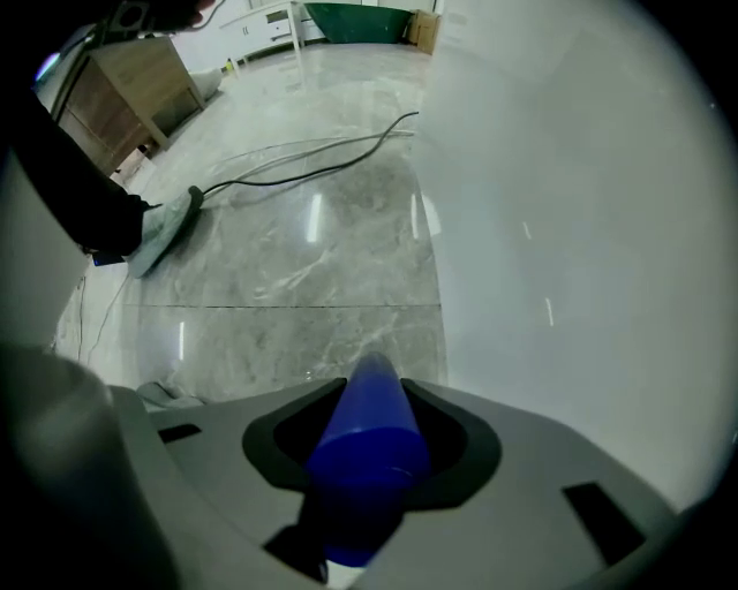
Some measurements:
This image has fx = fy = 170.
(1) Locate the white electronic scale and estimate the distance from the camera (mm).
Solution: This image doesn't seem to have a white electronic scale in it.
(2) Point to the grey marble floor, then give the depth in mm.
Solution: 288,265, 264 millimetres
